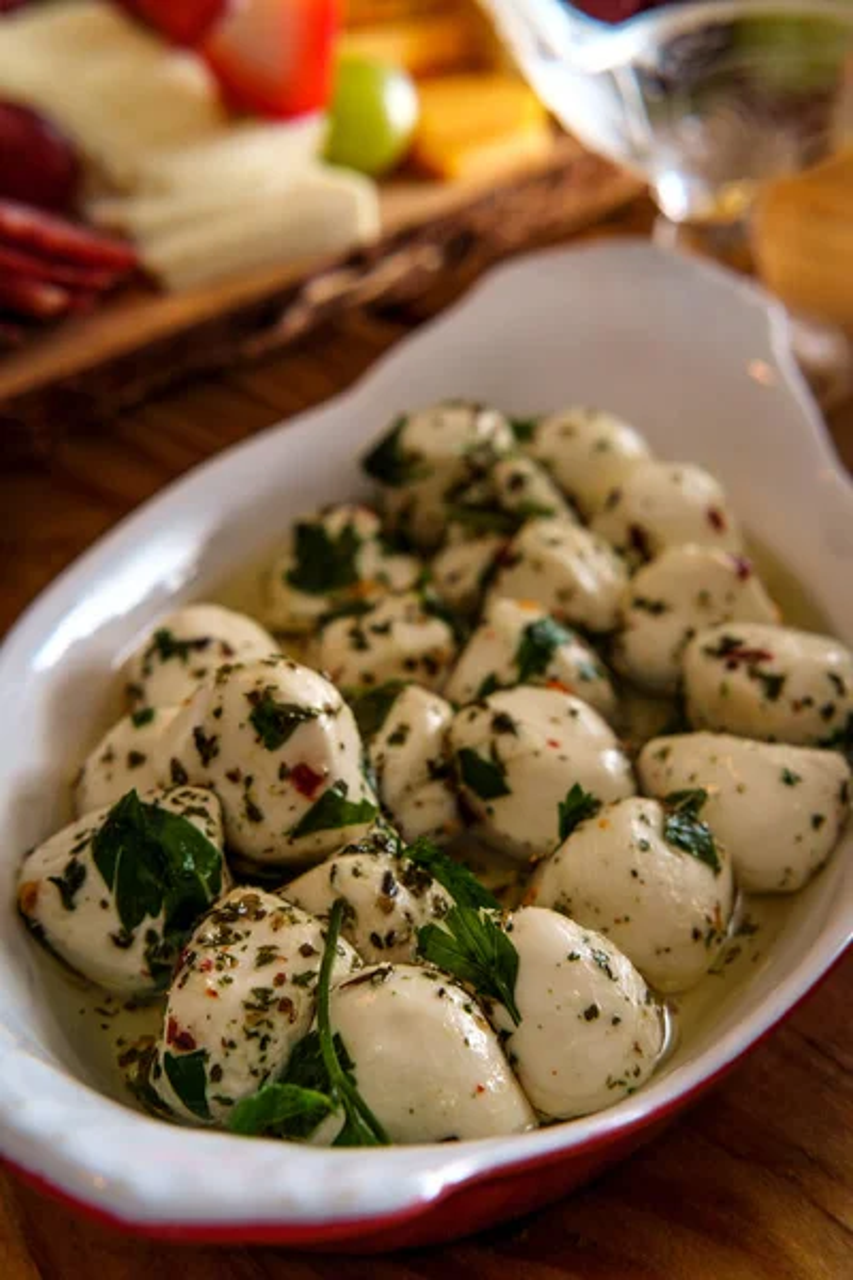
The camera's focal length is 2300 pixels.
The estimated depth of the green fruit at (372, 116) from the camera is 50 cm.
Comparing how far the bocconcini cheese ball at (239, 1003) and point (161, 248) are from the camera, the farther is point (161, 248).
Between the cheese block at (478, 126) and the chopped green herb at (156, 867), the one lying at greater depth is the cheese block.
The distance between the lens and point (77, 884) is 30 cm.
In this photo, of point (79, 402) and point (504, 826), the one closer to the camera is point (504, 826).
Measured in 3D, the distance from the green fruit at (372, 116) to the chopped green herb at (156, 867) is 25 cm.
